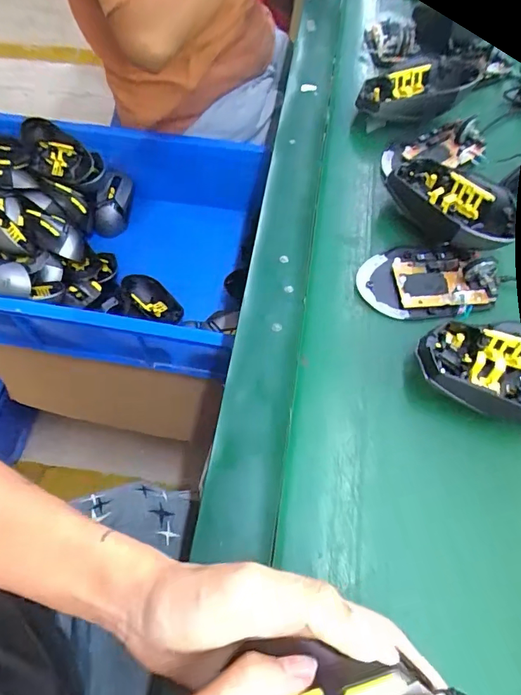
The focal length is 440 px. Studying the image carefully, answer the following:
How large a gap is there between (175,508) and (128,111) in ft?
2.322

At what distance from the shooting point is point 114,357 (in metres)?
0.695

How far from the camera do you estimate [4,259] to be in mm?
627

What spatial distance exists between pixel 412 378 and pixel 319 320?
0.082 m

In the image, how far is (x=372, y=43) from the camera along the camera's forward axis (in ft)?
1.665

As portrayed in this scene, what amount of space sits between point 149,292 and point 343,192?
425 millimetres

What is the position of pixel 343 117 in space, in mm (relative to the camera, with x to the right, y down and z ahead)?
(88, -243, 462)

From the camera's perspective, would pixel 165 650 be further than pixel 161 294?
No

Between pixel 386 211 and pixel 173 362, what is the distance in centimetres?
40.2

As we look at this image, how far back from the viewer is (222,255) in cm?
95.3

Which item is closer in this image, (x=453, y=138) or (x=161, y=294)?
(x=453, y=138)

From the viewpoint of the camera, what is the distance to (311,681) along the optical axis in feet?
0.612

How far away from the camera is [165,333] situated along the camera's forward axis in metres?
0.570

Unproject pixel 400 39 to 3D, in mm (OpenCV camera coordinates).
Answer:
(157, -345, 489)

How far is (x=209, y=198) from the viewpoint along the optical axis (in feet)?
2.777

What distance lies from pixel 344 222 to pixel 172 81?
18.76 inches

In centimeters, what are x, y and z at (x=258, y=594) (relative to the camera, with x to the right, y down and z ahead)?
(-0.1, 10.6, 18.7)

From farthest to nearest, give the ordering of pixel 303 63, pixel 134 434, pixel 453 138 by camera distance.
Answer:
pixel 134 434
pixel 303 63
pixel 453 138

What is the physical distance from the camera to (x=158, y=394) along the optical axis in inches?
32.06

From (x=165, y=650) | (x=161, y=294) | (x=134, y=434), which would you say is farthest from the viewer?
(x=134, y=434)

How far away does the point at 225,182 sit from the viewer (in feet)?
2.668

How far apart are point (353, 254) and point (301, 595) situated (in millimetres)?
276

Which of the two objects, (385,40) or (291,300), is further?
(385,40)
